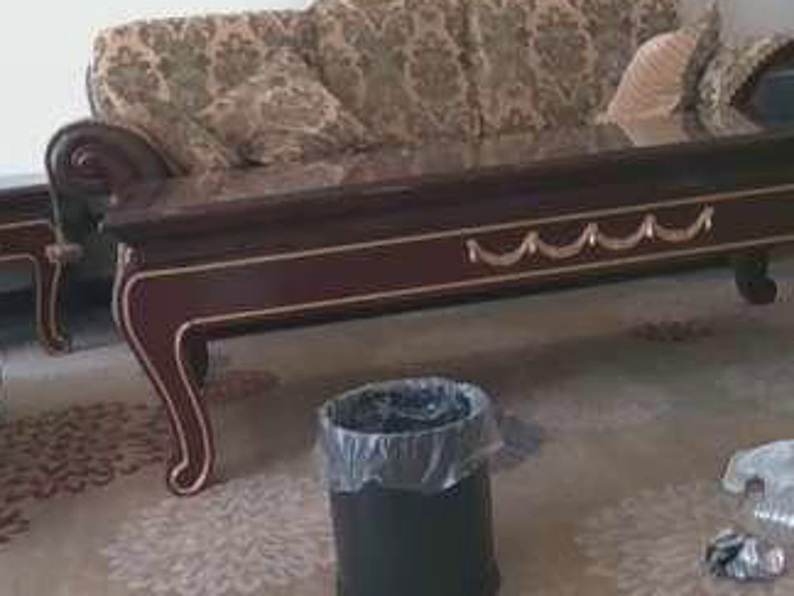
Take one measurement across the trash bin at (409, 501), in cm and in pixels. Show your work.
Physical span ~ 20.2 cm
Endpoints: (330, 510), (489, 493)
Span in pixels = sqrt((489 - 330)**2 + (510 - 493)**2) = 160 px
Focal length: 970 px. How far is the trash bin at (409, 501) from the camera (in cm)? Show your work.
Distance = focal length * physical span / span in pixels = 970 * 20.2 / 160 = 122.5 cm
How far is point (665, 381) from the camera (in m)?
2.027
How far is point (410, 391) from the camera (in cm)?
135.3
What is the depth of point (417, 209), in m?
1.641
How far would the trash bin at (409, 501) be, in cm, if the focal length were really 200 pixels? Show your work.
Distance = focal length * physical span / span in pixels = 200 * 20.2 / 160 = 25.2 cm
